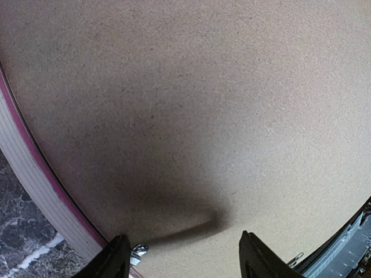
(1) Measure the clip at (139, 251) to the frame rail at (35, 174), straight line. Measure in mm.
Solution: 69
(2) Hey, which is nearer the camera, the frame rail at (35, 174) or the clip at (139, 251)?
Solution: frame rail
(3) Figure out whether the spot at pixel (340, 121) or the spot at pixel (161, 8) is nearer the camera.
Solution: spot at pixel (161, 8)
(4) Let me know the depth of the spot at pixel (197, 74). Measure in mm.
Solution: 87
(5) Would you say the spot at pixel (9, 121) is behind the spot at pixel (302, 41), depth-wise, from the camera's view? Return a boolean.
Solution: false
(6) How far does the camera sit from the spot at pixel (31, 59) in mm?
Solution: 67
